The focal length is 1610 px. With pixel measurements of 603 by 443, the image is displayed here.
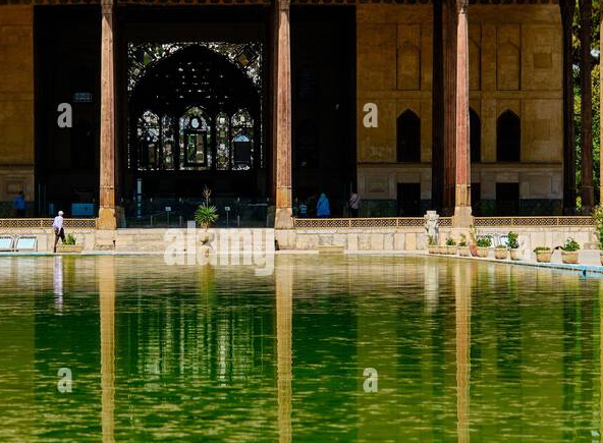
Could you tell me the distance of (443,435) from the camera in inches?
419

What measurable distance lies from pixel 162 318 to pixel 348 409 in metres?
9.34

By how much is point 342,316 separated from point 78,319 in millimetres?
3486

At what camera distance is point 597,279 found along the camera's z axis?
3362 centimetres

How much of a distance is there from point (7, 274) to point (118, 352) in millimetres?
19699

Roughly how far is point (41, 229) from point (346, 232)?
10.0m

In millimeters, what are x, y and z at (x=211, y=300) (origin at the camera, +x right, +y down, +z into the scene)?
(-1380, 1216, 24651)

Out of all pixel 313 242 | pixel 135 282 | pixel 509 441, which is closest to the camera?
pixel 509 441

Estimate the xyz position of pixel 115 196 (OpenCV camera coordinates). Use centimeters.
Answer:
(-641, -88, 5547)

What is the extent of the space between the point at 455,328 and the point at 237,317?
311cm

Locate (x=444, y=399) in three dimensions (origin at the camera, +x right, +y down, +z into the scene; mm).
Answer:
(1103, 1375, 12460)

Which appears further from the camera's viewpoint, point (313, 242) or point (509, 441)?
point (313, 242)

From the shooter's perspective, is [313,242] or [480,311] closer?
[480,311]

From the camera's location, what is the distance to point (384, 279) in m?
32.5

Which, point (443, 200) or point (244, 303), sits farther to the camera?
point (443, 200)

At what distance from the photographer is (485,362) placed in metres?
15.2

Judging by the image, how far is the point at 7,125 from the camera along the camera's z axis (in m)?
63.3

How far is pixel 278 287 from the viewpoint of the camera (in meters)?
28.8

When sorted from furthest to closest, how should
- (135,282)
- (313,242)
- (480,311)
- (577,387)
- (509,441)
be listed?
1. (313,242)
2. (135,282)
3. (480,311)
4. (577,387)
5. (509,441)

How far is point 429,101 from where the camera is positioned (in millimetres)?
64191

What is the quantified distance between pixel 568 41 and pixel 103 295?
41.2 meters

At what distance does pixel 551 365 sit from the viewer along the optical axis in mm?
15061

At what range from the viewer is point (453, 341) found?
1757 cm
